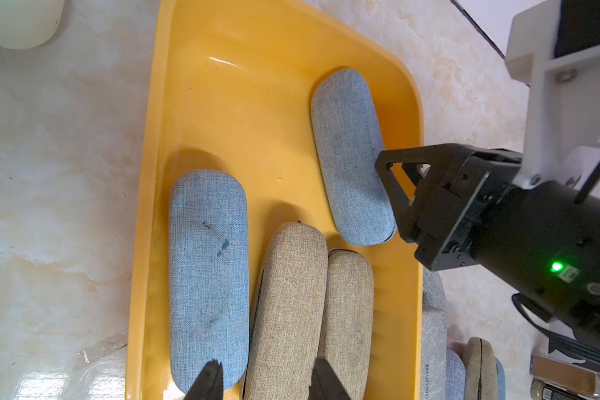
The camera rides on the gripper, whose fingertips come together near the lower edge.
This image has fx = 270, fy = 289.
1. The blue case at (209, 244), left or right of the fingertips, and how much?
0.038 meters left.
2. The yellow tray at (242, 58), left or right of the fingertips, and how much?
0.016 meters left.
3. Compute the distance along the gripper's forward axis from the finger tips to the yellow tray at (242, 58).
0.213 meters.
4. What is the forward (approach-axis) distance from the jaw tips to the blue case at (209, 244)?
0.103 meters.
